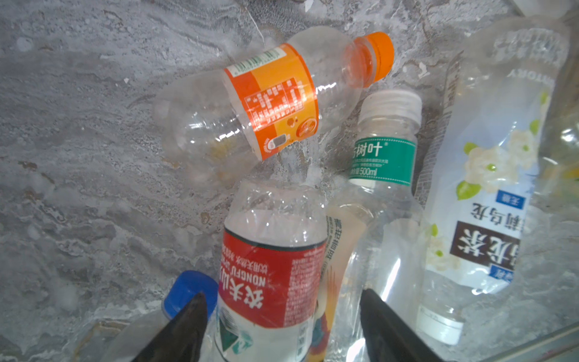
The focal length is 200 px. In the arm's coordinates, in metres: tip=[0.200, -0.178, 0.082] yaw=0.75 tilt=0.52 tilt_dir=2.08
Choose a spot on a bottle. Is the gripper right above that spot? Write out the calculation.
Bottle: at (230, 115)
Where the gripper would land: (269, 256)
Offset right in the picture ≈ -0.025 m
Offset up in the picture ≈ 0.088 m
Picture right, in the arm's axes = (cos(yaw), sin(yaw)) = (cos(0.75), sin(0.75)) = (0.732, 0.682)
Picture up, in the arm's axes = (-sin(yaw), cos(yaw)) = (-0.682, 0.732)
Move = offset right × picture right + offset up × picture up = -0.025 × (0.732, 0.682) + 0.088 × (-0.682, 0.732) = (-0.078, 0.047) m
Target = tip + move = (0.200, -0.178) + (-0.078, 0.047) = (0.122, -0.131) m
Length of the move = √((-0.078)² + 0.047²) = 0.091 m
Lined up (within 0.02 m)? 0.091 ≥ 0.02, so no
